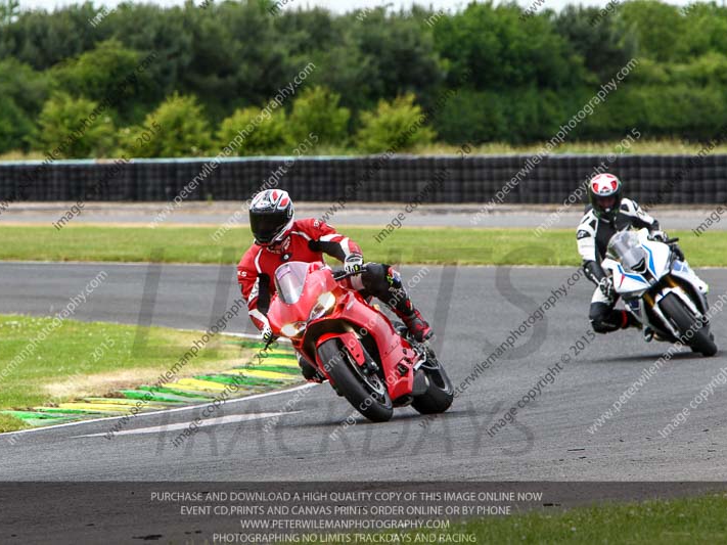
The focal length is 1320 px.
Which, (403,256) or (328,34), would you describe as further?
(328,34)

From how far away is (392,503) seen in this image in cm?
667

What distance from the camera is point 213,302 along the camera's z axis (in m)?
19.7

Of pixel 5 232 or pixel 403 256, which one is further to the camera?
pixel 5 232

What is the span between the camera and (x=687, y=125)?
70415mm

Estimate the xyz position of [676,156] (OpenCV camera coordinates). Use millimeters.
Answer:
(6846, -2528, 28918)

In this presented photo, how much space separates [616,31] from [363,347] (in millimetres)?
66325

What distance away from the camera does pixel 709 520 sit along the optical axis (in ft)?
19.6

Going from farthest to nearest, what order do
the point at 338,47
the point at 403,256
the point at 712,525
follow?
the point at 338,47 > the point at 403,256 > the point at 712,525

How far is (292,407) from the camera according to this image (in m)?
11.2

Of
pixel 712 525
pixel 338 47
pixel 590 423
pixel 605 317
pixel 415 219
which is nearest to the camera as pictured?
pixel 712 525

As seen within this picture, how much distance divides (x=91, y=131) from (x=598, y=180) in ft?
117

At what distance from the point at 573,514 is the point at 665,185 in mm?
23797

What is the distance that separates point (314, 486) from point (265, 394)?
5.29 meters

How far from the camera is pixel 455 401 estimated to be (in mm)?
11019

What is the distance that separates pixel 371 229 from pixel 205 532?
24.0 m

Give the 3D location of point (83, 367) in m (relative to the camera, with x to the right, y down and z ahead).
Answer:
(-3.05, 1.03, 14.29)

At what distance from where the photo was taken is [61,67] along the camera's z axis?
63.5 m

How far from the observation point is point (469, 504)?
6.63 m

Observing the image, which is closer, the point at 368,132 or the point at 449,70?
the point at 368,132

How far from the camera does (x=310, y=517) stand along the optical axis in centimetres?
642

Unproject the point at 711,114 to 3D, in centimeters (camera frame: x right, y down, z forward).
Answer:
(1837, -838, 6987)

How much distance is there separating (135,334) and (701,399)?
8.62 meters
